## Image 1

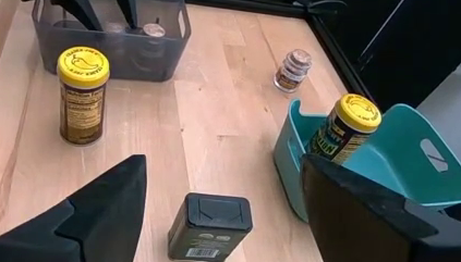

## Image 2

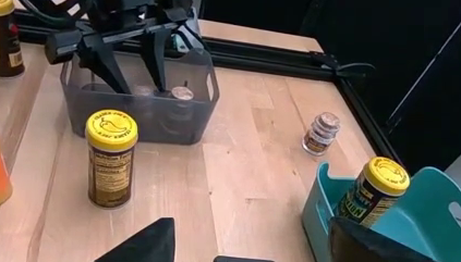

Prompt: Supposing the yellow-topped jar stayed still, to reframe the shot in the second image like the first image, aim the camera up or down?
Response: down

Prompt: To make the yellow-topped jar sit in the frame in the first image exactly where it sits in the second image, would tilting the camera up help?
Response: yes

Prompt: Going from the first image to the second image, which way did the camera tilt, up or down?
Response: up

